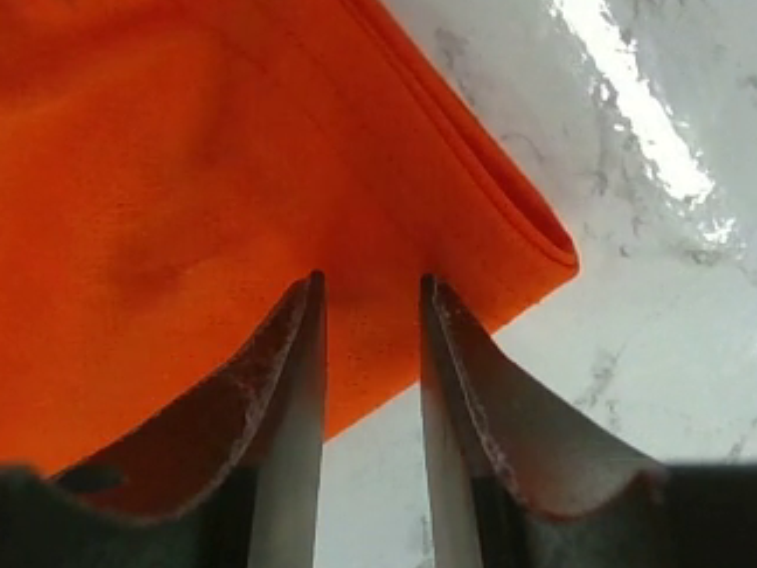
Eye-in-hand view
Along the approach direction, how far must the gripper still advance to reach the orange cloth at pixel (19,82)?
Around 2.2 centimeters to go.

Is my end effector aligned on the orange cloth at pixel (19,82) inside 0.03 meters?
no

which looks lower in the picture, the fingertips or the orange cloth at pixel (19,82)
The fingertips are lower in the picture.

